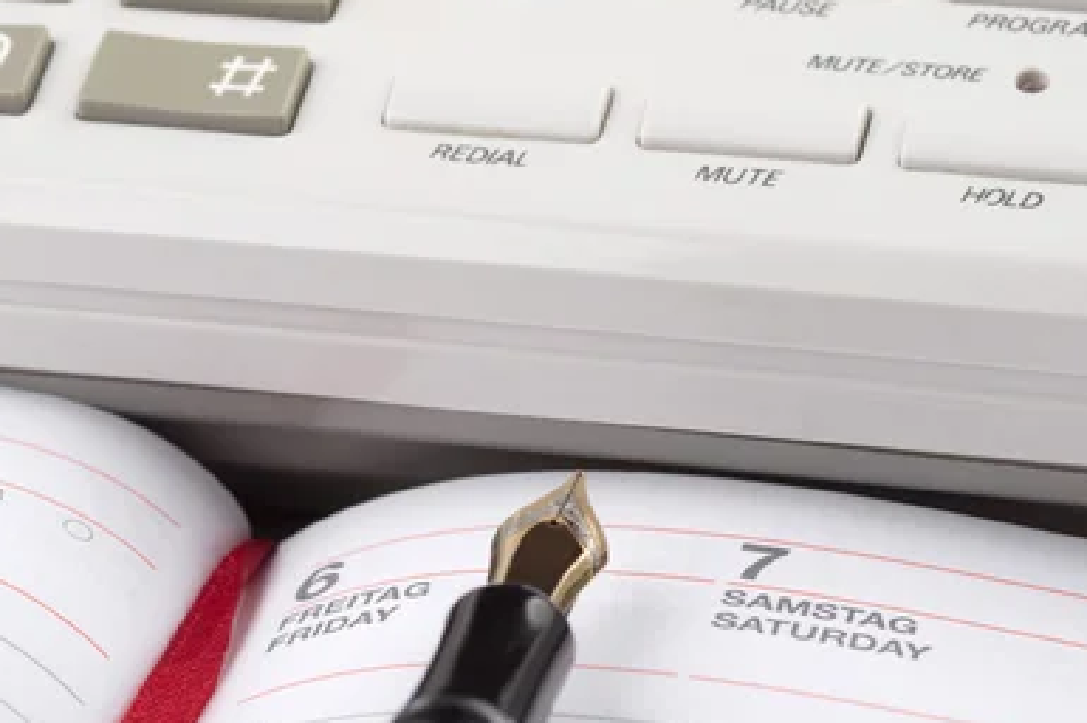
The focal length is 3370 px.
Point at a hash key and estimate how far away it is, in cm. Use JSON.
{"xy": [193, 86], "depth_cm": 21.7}
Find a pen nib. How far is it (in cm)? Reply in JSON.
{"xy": [551, 546], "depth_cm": 19.7}
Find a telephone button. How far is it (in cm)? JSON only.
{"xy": [1020, 148], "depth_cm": 20.8}
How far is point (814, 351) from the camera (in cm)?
20.7
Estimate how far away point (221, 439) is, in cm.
22.8
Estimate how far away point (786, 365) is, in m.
0.209
